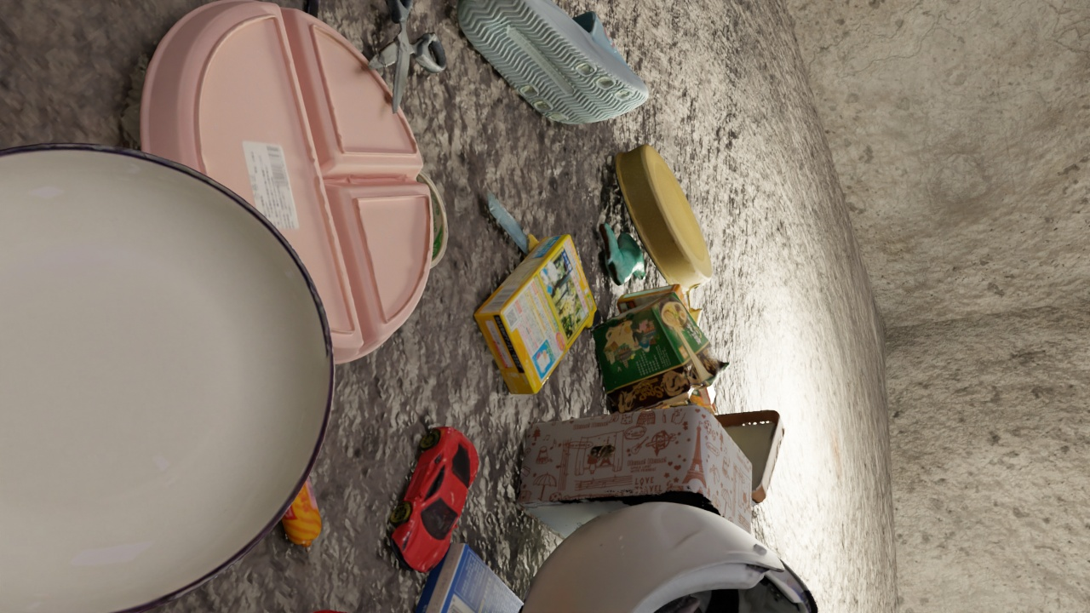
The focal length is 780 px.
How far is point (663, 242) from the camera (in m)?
0.950
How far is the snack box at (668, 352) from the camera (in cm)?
86.5
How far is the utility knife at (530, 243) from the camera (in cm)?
76.9
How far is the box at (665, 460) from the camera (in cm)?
72.9
